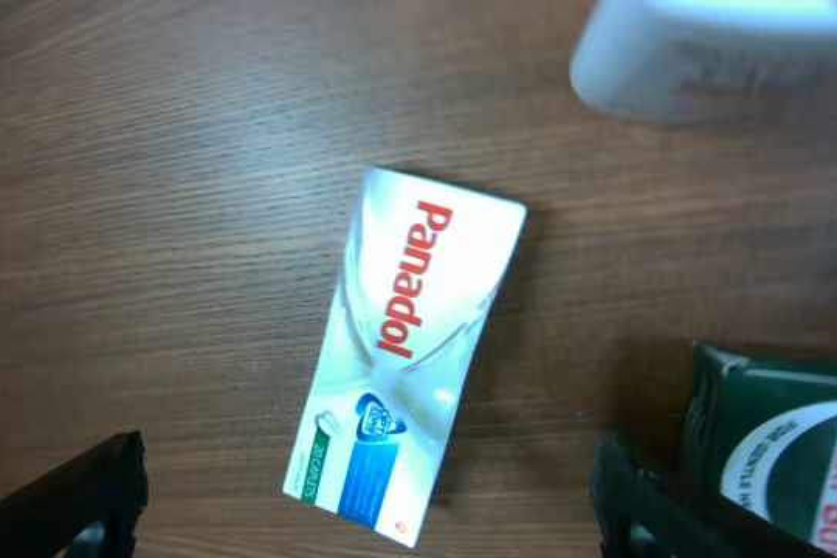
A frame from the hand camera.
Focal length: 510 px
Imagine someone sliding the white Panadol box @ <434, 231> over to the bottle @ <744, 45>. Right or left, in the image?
Right
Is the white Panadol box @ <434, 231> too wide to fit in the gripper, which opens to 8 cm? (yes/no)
No
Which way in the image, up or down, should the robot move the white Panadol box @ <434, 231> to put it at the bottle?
Up
